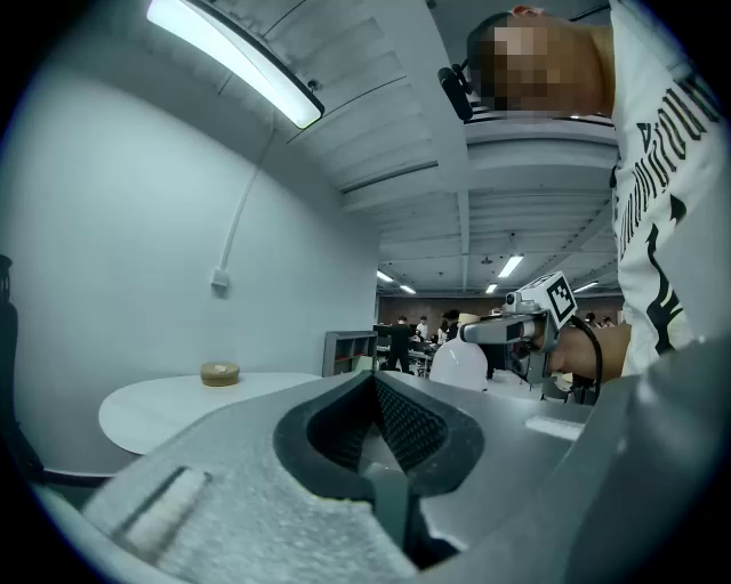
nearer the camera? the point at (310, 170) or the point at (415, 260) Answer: the point at (310, 170)
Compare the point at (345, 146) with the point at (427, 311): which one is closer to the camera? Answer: the point at (345, 146)
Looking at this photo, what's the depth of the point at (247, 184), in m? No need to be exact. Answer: 1.0 m
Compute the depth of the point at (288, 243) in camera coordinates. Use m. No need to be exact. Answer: 1.3 m
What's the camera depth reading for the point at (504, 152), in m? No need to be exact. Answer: 1.0 m
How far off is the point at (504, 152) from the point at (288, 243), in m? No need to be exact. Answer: 1.9 m
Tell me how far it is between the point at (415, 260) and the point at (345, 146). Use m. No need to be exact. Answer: 3.0 m
